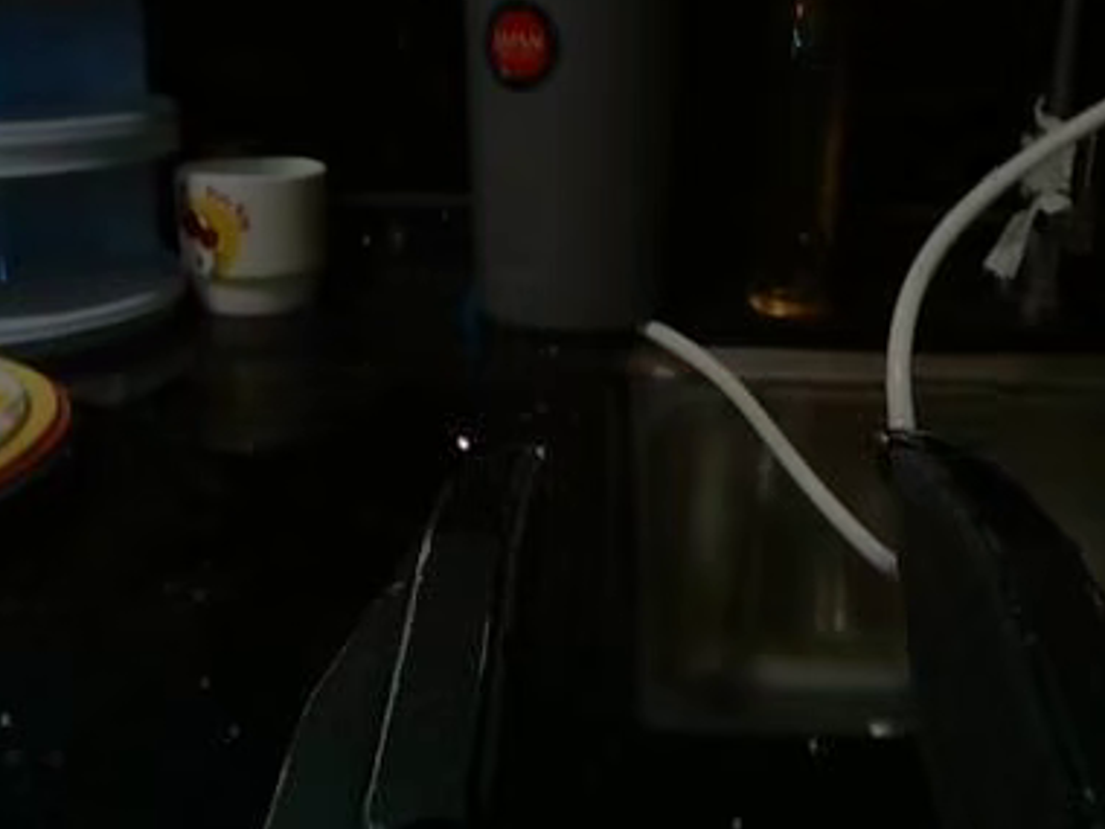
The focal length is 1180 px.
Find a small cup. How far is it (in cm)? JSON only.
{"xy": [254, 216], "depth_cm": 66.0}
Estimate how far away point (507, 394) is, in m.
0.561
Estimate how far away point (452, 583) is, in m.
0.082
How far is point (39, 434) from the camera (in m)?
0.423
